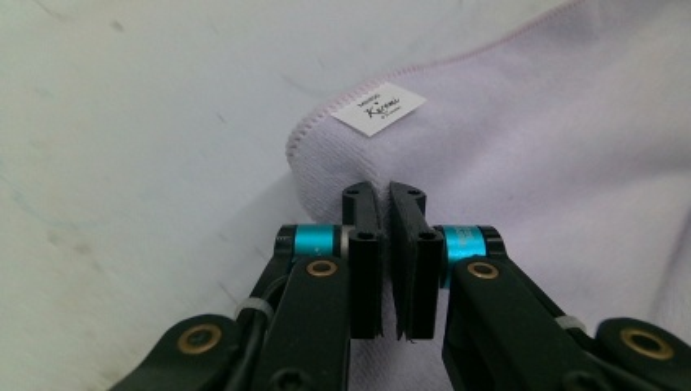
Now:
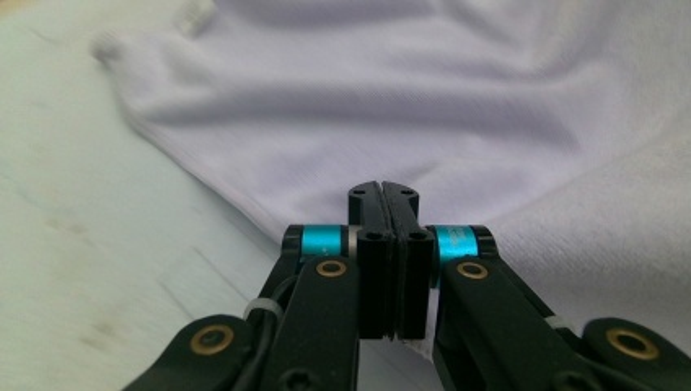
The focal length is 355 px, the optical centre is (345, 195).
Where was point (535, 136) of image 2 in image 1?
[597, 183]
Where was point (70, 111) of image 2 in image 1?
[78, 103]
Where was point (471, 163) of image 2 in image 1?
[531, 210]
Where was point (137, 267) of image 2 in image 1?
[153, 303]
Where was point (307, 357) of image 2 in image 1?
on the gripper
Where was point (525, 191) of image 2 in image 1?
[587, 247]
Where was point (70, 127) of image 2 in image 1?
[78, 123]
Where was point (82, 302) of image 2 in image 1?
[87, 341]
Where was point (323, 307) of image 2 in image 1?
on the gripper
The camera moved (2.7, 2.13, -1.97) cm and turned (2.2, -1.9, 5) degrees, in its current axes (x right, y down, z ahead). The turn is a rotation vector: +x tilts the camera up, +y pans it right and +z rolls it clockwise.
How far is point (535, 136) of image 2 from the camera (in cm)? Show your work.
In image 1: (597, 183)
Lens distortion: small
With the camera's turn undone = (597, 183) rotated by (-2.2, 1.9, -5) degrees = (613, 174)
Disparity in x = 613 - 535 = 78 px
Pixels from centre = 613 - 345 = 268 px
Depth = (focal length * move right - pixels from centre * move ahead) / disparity = (355 * 2.7 - 268 * (-1.97)) / 78 = (958.5 - (-527.96)) / 78 = 1486.46 / 78 = 19.1 cm
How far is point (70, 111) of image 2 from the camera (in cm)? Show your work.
In image 1: (78, 103)
Lens distortion: small
With the camera's turn undone = (78, 103) rotated by (-2.2, 1.9, -5) degrees = (92, 142)
Disparity in y = 142 - 111 = 31 px
Pixels from centre = 142 - 195 = -53 px
Depth = (focal length * move down - pixels from centre * move ahead) / disparity = (355 * 2.13 - (-53) * (-1.97)) / 31 = (756.15 - 104.41) / 31 = 651.74 / 31 = 21.0 cm
